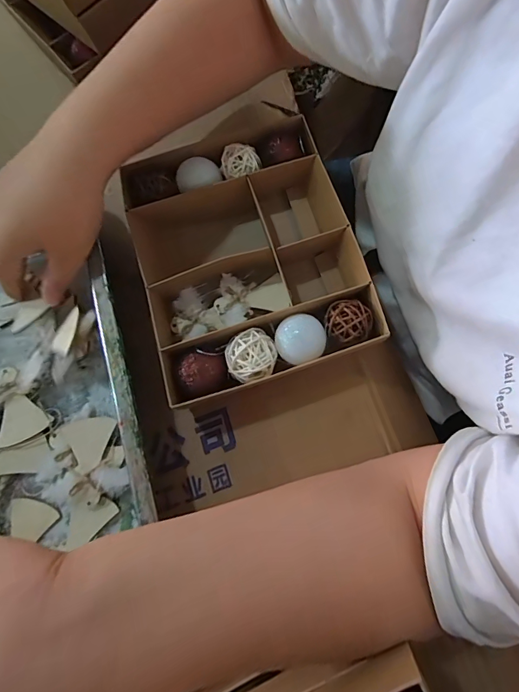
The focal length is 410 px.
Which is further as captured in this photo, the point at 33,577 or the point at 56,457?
the point at 56,457

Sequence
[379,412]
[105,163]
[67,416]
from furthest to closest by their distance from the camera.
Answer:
1. [67,416]
2. [379,412]
3. [105,163]

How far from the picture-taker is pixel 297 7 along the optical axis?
0.244 metres

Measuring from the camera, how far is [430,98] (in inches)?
8.90

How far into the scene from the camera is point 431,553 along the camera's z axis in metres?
0.217

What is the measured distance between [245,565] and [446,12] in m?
0.300

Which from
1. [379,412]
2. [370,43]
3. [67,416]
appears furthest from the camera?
[67,416]

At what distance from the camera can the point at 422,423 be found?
321 millimetres

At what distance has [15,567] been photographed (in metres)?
0.191

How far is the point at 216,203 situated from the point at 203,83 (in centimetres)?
9.3

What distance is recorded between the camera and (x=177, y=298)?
13.68 inches

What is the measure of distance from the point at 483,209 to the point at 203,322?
223 millimetres

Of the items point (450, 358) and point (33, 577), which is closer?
point (33, 577)

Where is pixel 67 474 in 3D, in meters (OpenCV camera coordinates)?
(-0.134, 0.087, 0.332)

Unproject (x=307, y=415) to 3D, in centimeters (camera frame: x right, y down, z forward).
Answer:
(4.0, 5.2, 33.1)

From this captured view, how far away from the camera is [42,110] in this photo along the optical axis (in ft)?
1.931

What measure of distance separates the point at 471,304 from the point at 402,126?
13.3 cm

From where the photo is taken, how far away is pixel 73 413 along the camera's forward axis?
0.353m

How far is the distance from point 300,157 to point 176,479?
272 mm

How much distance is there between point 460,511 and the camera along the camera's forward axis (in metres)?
0.210

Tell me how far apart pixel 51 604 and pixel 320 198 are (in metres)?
0.308

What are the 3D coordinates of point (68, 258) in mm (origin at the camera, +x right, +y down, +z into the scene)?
(-135, -65, 309)

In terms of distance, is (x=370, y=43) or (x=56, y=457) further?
(x=56, y=457)
